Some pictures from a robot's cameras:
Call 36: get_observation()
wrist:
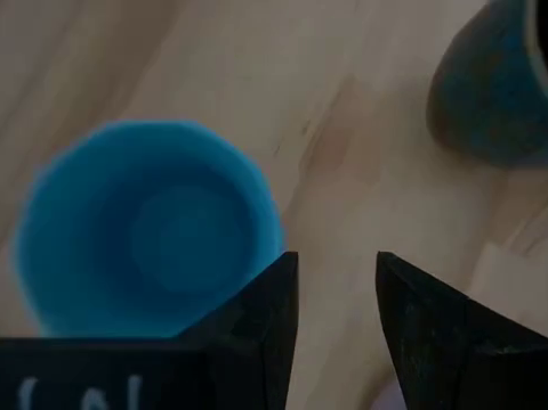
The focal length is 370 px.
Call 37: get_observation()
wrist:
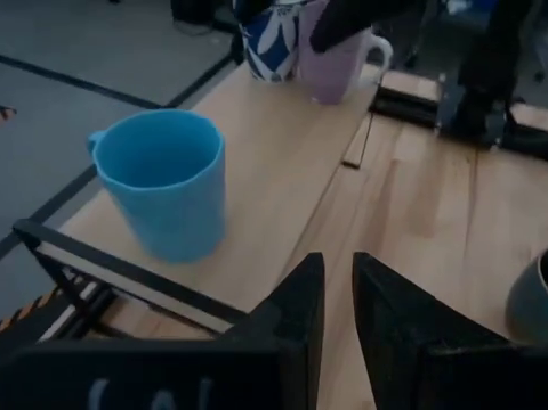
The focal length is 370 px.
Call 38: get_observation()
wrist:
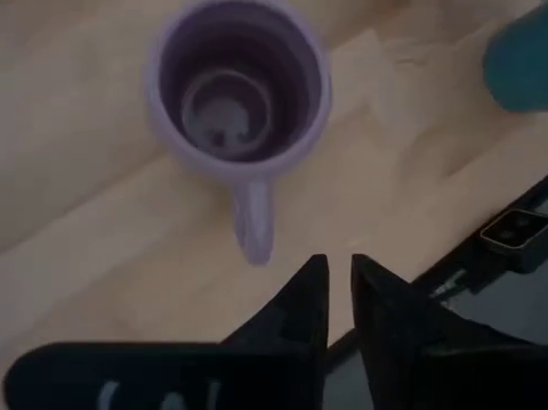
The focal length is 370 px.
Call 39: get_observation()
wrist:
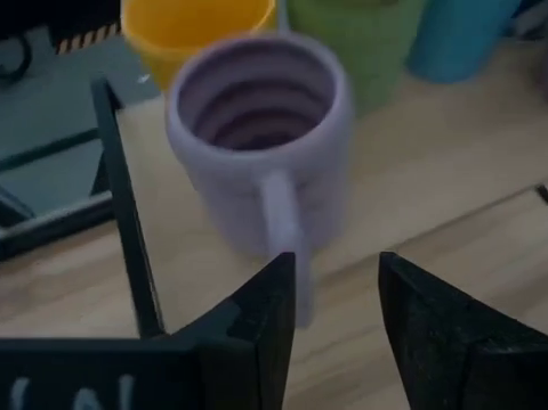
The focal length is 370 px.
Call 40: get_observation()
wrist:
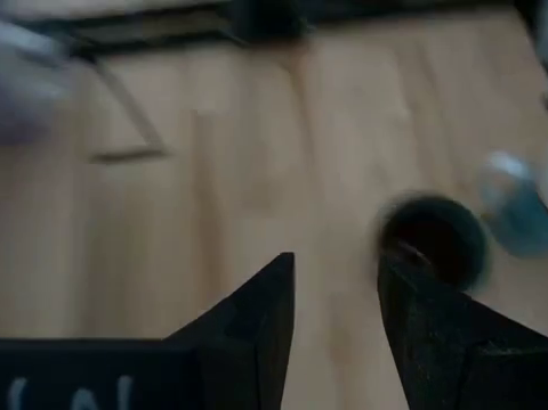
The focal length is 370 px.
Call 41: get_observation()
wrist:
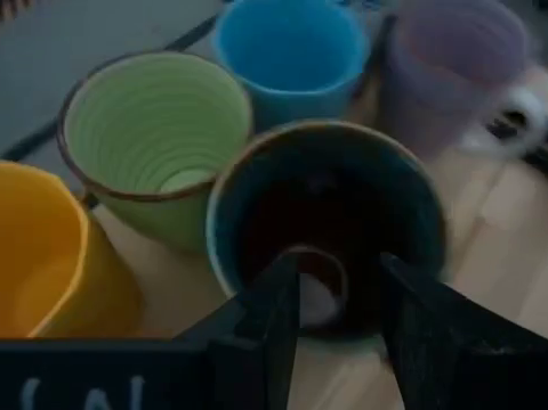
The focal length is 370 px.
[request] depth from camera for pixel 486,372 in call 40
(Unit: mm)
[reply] Around 52 mm
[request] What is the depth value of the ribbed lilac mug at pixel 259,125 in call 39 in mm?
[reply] Around 202 mm
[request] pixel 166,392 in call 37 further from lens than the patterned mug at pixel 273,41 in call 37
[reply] No
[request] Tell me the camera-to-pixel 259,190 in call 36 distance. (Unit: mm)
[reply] Around 142 mm
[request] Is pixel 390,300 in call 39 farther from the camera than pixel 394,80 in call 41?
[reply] No
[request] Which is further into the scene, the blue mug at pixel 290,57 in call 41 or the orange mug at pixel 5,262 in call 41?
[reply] The blue mug
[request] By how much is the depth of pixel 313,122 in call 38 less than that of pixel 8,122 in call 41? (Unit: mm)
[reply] 1339 mm
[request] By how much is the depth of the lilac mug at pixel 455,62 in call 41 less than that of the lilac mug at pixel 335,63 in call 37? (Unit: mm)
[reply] 197 mm
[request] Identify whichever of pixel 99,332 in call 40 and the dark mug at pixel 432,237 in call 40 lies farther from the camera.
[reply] Pixel 99,332 in call 40
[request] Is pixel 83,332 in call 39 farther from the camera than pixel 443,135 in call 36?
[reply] Yes
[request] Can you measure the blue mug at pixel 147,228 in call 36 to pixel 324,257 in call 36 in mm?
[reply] Around 107 mm
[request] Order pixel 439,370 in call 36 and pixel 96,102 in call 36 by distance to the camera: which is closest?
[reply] Pixel 439,370 in call 36
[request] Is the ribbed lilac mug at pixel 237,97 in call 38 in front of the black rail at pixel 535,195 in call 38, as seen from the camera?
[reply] Yes
